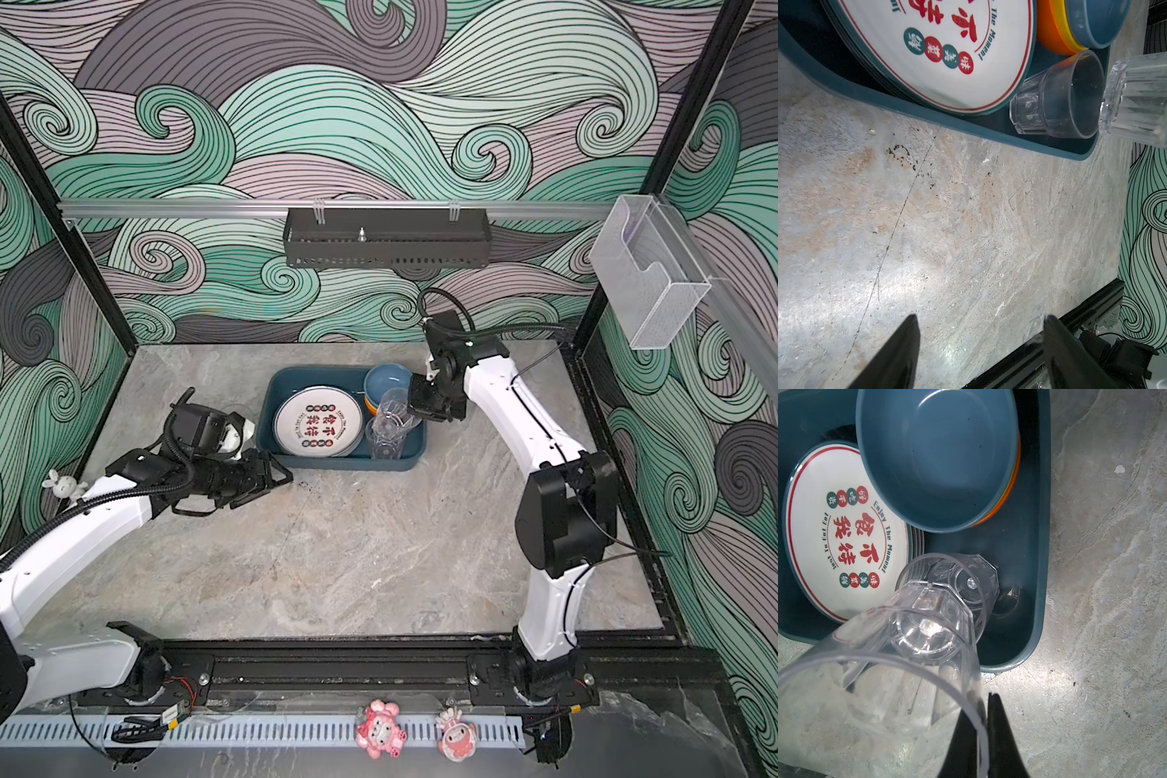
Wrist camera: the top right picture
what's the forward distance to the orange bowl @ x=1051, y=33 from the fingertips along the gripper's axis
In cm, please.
24.3 centimetres.
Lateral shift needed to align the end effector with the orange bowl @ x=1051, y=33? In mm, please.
Right 85 millimetres.
